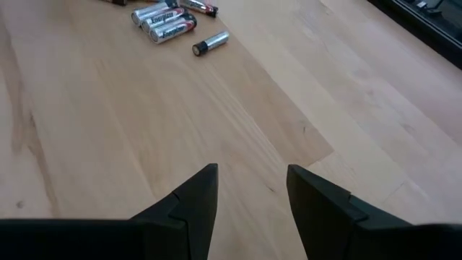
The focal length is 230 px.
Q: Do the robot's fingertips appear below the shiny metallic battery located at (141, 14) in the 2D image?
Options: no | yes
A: yes
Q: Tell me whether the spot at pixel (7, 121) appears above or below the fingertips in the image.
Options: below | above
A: above
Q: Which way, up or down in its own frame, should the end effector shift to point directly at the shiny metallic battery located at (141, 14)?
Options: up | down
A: up
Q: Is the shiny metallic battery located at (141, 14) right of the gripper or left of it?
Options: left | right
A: left
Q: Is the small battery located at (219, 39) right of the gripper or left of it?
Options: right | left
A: left
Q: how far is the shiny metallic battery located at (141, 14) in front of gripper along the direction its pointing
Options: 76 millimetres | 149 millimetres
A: 149 millimetres
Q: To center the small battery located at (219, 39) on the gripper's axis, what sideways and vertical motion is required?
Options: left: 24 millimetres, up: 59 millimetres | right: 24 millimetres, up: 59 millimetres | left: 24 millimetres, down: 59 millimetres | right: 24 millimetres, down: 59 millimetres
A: left: 24 millimetres, up: 59 millimetres
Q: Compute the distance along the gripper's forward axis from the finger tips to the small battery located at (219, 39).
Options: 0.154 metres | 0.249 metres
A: 0.154 metres
